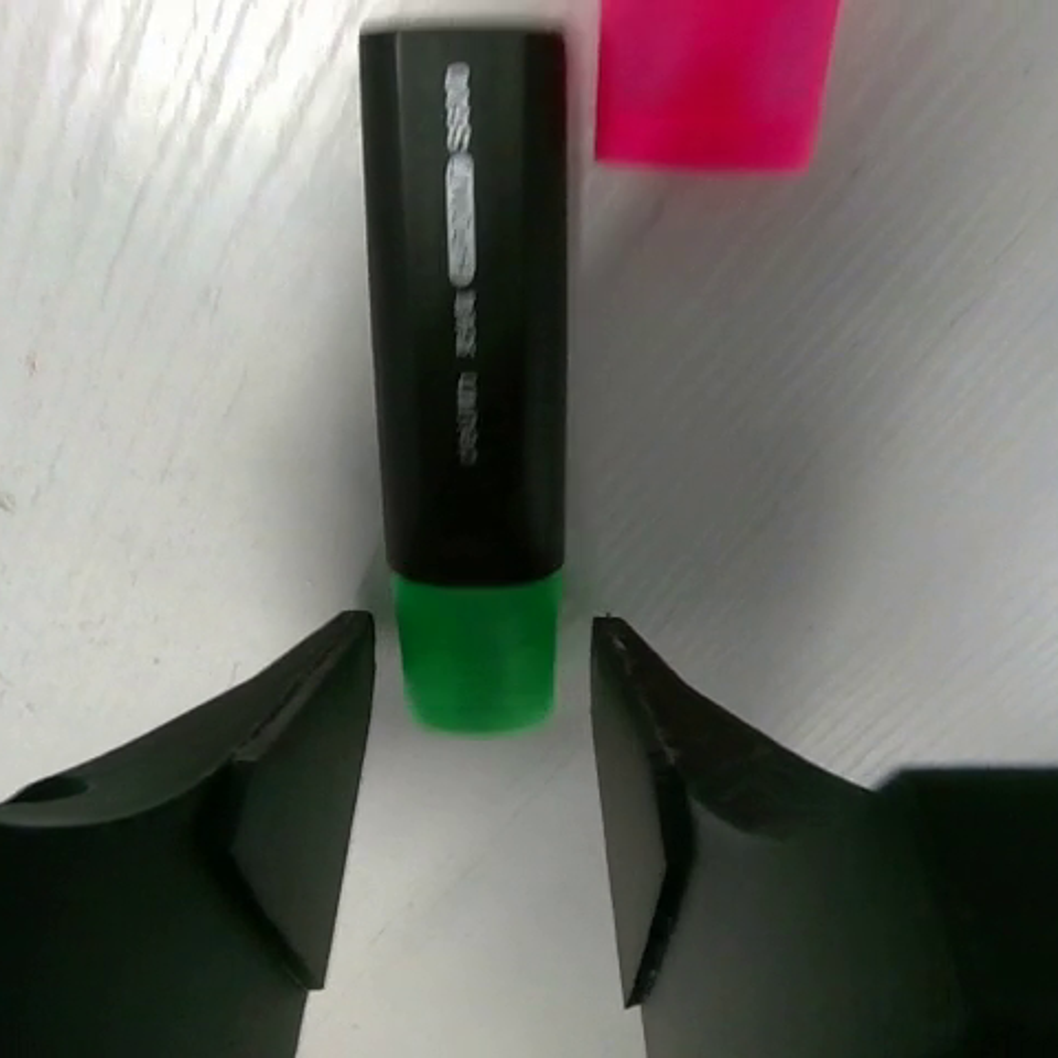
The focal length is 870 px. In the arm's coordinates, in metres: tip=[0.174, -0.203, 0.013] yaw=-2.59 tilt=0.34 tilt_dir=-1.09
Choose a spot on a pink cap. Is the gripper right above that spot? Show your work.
Pink cap: at (710, 82)
Going straight down, the gripper lands at: (479, 634)
Offset right in the image ≈ 0.028 m
Offset up in the image ≈ 0.086 m
Image right, in the arm's axes = (cos(yaw), sin(yaw)) = (cos(-2.59), sin(-2.59)) = (-0.852, -0.524)
Image up, in the arm's axes = (-sin(yaw), cos(yaw)) = (0.524, -0.852)
Move = offset right * image right + offset up * image up = 0.028 * (-0.852, -0.524) + 0.086 * (0.524, -0.852) = (0.021, -0.088) m
New position = tip + move = (0.174, -0.203) + (0.021, -0.088) = (0.195, -0.291) m
Distance to move = sqrt(0.021^2 + (-0.088)^2) = 0.090 m
Lined up (within 0.02 m)? 0.090 >= 0.02, so no
